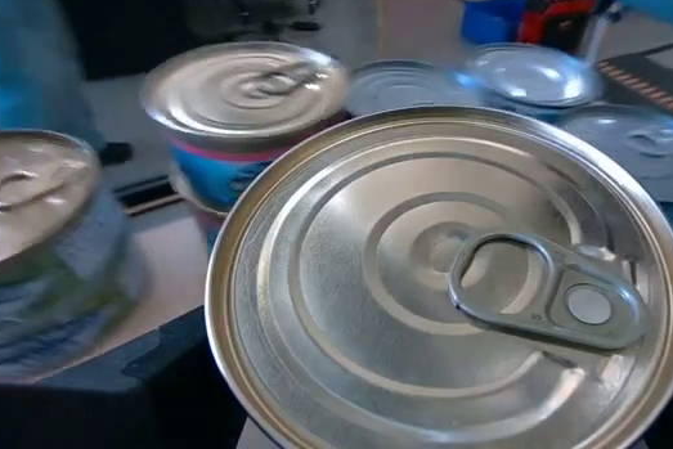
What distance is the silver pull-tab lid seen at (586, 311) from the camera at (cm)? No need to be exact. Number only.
7

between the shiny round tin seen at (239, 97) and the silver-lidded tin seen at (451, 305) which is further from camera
shiny round tin

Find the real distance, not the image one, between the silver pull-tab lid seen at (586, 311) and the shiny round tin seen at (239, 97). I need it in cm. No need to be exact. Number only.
17

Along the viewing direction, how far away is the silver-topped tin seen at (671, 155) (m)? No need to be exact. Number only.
0.22

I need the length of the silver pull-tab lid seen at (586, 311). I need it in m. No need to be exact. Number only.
0.04

